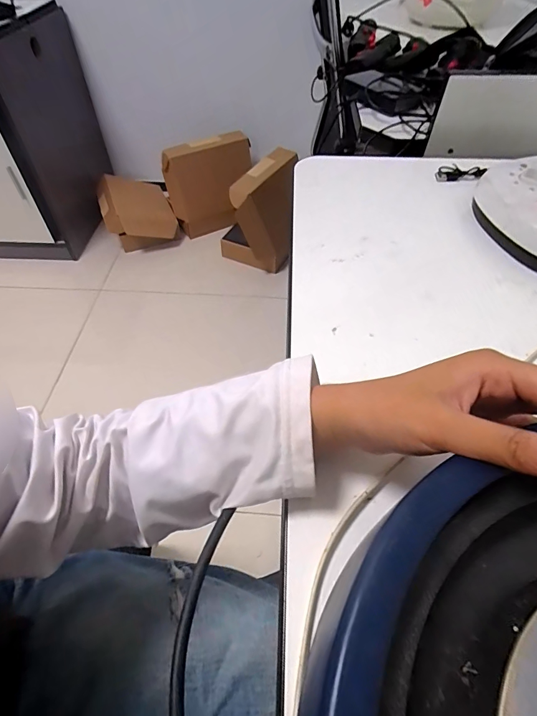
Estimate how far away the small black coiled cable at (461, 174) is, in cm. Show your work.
Edge pixels: (434, 174), (485, 172)
Actual size: about 6.7 cm
Apparent size = sqrt((485 - 434)^2 + (174 - 172)^2) = 51 px
Focal length: about 380 px
Distance = focal length * actual size / apparent size = 380 * 6.7 / 51 = 49.9 cm
